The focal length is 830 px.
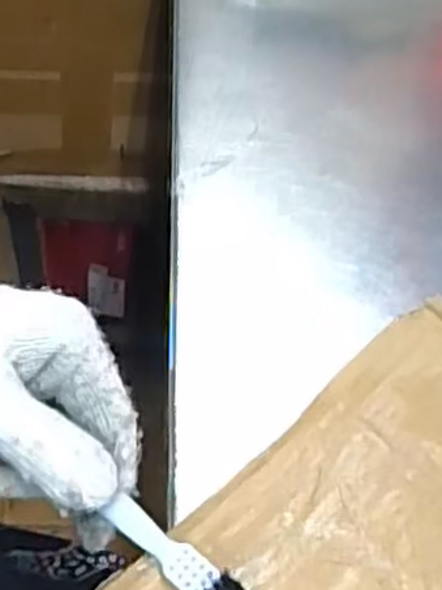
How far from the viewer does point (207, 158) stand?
0.397 meters

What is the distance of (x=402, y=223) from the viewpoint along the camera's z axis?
38.5cm

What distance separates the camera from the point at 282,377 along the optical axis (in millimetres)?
347

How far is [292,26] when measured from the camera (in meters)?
0.596

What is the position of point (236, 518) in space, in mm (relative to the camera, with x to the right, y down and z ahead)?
(5, 77, 304)

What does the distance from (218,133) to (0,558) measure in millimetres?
232

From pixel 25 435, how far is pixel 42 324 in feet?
0.142

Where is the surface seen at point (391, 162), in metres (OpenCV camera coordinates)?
(0.084, -0.066, 0.406)

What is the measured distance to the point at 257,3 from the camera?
1.890 ft

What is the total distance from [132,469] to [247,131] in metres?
0.179

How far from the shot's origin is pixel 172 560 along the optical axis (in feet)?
0.956

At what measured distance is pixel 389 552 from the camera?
0.301 metres

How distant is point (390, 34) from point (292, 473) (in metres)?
0.396

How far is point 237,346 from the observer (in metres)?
0.350

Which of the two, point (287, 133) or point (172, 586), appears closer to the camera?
point (172, 586)

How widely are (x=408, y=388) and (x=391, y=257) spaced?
6.9 centimetres

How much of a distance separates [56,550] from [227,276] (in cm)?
17.2

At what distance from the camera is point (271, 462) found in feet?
1.036

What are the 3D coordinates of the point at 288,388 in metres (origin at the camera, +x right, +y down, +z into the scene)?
(0.027, 0.036, 0.345)

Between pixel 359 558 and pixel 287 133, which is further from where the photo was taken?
pixel 287 133
